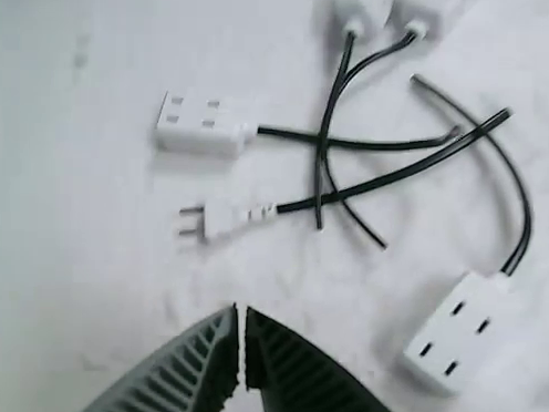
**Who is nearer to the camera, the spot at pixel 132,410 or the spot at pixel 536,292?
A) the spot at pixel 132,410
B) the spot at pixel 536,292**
A)

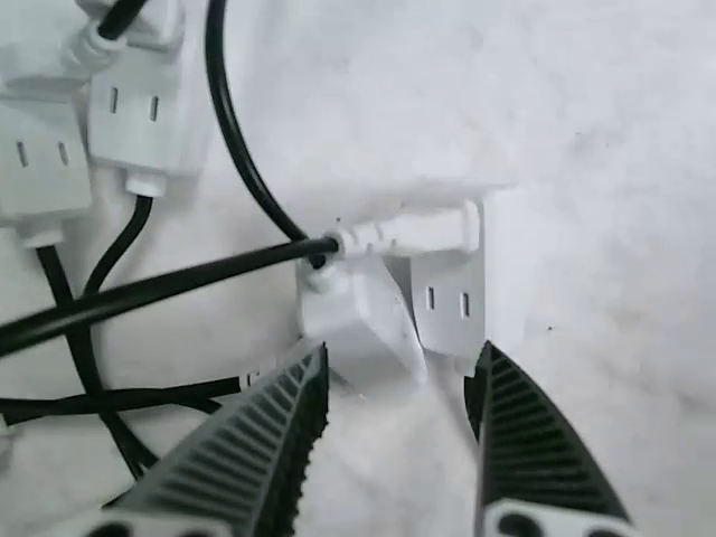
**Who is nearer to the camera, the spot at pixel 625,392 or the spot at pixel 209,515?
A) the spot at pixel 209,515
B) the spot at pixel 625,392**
A)

